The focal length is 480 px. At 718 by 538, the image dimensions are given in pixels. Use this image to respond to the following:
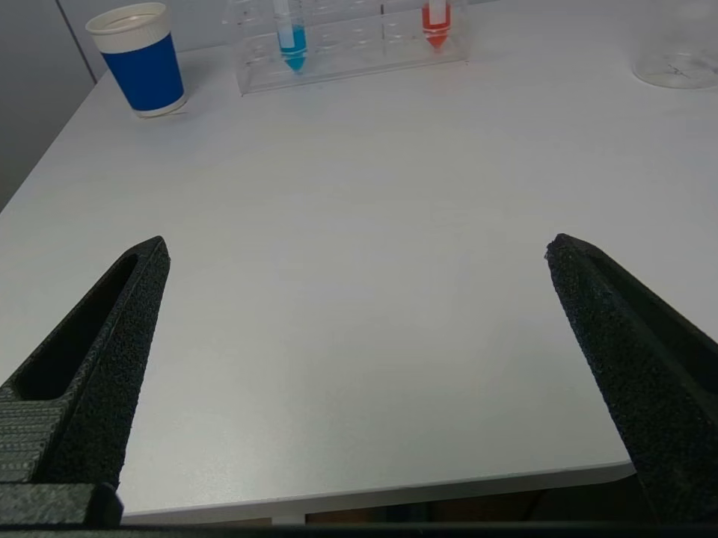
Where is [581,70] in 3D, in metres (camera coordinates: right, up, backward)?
(0.209, 0.188, -0.468)

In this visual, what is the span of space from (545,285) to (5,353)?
0.32 m

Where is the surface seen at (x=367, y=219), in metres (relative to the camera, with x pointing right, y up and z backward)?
(0.005, 0.034, -0.334)

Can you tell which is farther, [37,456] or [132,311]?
[132,311]

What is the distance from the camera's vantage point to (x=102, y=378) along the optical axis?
79 mm

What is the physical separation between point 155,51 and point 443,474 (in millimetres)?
452

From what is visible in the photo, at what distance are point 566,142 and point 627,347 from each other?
327mm

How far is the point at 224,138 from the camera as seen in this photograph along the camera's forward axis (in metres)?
0.44

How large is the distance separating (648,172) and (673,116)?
8.6cm

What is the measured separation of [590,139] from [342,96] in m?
0.23

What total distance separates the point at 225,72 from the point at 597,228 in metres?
0.46

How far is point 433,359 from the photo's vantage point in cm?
24.8

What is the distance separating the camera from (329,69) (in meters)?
0.52

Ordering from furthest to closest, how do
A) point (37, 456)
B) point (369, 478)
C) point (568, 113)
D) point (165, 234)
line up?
1. point (568, 113)
2. point (165, 234)
3. point (369, 478)
4. point (37, 456)

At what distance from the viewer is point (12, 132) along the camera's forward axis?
0.70m

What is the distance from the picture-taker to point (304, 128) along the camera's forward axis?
439 millimetres

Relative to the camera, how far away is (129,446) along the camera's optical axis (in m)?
0.22

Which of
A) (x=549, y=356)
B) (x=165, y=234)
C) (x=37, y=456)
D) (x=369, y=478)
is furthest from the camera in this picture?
(x=165, y=234)

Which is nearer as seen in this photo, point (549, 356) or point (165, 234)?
point (549, 356)

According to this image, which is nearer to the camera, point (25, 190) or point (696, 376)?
point (696, 376)

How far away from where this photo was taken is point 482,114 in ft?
1.40

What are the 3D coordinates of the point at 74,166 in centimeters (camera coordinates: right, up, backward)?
(-27.2, 9.8, -43.9)

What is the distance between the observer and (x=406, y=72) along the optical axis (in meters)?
0.51
